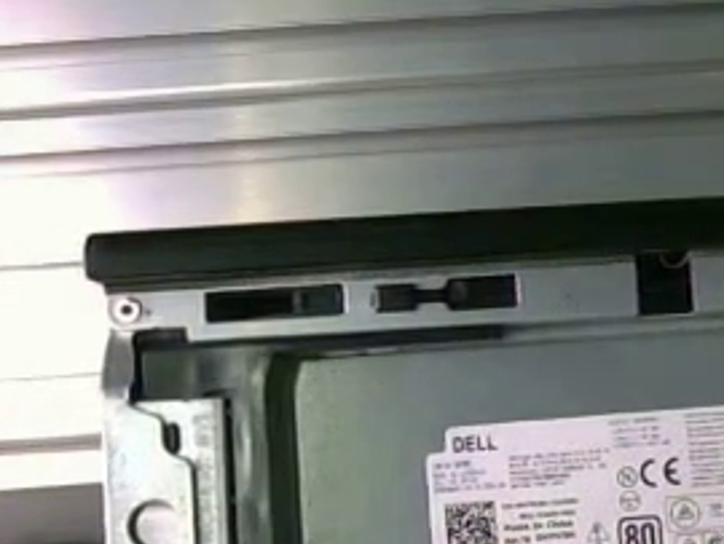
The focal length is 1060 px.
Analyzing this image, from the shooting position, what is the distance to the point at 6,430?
392 mm

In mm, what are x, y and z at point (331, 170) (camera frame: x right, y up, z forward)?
(-10, 35, 393)

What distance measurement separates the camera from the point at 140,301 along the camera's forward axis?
8.51 inches

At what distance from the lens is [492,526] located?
0.686ft

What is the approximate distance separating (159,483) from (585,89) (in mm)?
240

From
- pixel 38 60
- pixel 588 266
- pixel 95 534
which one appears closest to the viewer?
pixel 588 266

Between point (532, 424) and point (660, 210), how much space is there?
0.050 metres

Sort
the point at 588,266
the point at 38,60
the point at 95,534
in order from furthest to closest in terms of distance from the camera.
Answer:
the point at 38,60 > the point at 95,534 > the point at 588,266

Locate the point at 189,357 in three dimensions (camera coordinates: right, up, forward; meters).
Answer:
(-0.033, -0.017, 0.213)

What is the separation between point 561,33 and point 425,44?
0.049 metres

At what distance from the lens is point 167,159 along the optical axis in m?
0.401

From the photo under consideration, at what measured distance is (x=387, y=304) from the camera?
8.21 inches

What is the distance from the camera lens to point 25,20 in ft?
1.369

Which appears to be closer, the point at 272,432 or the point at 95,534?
the point at 272,432

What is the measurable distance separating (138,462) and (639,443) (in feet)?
0.321

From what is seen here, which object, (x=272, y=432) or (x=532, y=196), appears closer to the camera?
(x=272, y=432)

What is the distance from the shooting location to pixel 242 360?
21.3 centimetres

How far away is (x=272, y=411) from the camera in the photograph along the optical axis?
212mm

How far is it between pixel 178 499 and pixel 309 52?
23.2 cm

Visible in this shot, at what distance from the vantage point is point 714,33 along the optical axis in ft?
1.256

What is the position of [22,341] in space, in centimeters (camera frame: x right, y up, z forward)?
(-11.8, -2.6, 39.7)

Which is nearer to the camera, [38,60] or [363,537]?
[363,537]
